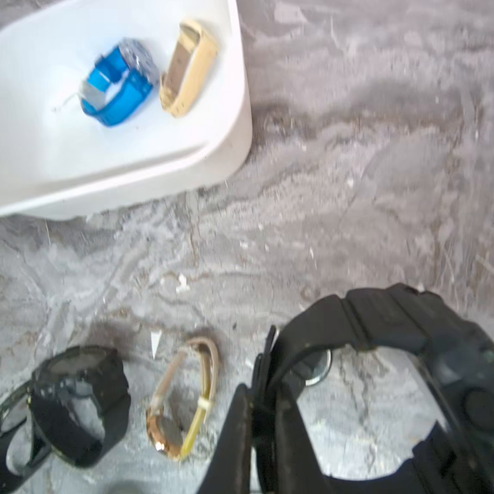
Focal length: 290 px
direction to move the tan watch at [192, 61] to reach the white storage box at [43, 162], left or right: left
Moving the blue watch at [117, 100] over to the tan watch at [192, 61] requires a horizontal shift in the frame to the right.
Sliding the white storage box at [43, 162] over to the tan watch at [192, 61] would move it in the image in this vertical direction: up.
